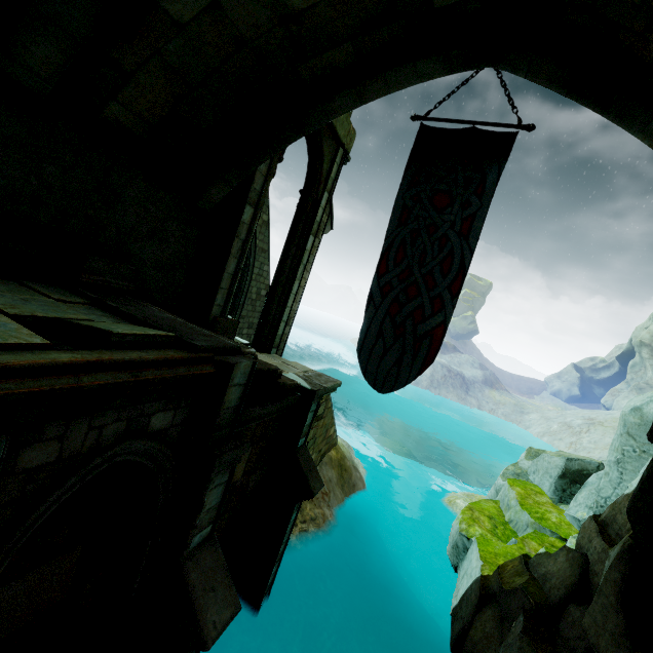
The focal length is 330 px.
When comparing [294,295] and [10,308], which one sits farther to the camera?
[294,295]

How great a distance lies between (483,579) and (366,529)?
19.3 ft

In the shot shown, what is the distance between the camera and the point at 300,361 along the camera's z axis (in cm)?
6756

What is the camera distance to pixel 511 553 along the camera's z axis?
27.2ft

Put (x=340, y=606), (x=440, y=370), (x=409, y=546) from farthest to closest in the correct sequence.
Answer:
(x=440, y=370)
(x=409, y=546)
(x=340, y=606)

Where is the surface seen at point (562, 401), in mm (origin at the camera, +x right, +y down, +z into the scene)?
(46351, 14844, 64623)

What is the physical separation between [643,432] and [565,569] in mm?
5443

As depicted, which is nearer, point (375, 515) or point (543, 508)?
point (543, 508)

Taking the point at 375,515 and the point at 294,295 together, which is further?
the point at 375,515

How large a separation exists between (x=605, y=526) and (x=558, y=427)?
44.3 meters

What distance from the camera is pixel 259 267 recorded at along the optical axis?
614 inches

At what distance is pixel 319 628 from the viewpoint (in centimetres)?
813

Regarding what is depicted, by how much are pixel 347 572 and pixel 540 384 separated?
250ft

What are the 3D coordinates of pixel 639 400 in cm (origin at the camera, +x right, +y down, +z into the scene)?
(887, 211, 932)

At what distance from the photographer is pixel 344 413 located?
43250 millimetres

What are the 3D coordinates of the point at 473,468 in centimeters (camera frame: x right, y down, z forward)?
(1596, 1541, 3559)

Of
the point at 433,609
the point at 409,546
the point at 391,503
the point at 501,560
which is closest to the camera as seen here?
the point at 501,560

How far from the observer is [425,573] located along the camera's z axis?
11.5 metres

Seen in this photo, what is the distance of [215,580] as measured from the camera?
4492 mm

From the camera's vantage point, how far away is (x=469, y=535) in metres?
9.27

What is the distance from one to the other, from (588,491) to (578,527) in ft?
3.90

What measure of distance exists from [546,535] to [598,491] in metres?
1.94

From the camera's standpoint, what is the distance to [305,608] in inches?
334
